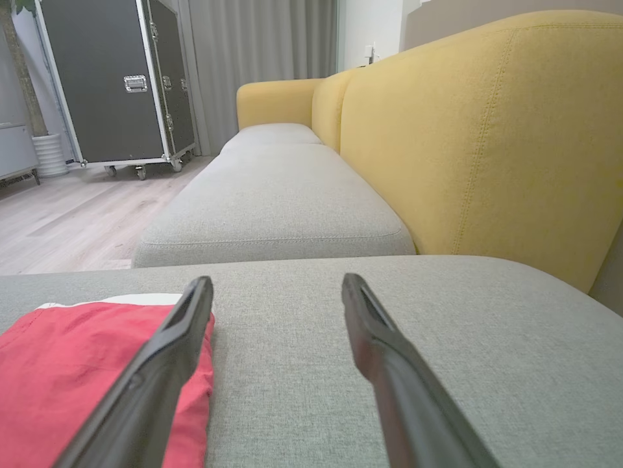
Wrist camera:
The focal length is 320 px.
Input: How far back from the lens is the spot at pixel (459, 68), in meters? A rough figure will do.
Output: The spot at pixel (459, 68) sits about 0.57 meters away.
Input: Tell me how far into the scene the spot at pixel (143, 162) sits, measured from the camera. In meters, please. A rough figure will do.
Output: Estimated at 2.41 meters.
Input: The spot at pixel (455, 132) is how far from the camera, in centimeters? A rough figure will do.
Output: Close to 56 centimeters.
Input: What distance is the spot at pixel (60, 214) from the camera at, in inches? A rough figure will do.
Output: 68 inches or so.
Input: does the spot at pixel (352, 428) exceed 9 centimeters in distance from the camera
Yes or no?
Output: Yes.
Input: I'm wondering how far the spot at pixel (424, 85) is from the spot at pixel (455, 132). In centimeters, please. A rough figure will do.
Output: Roughly 17 centimeters.
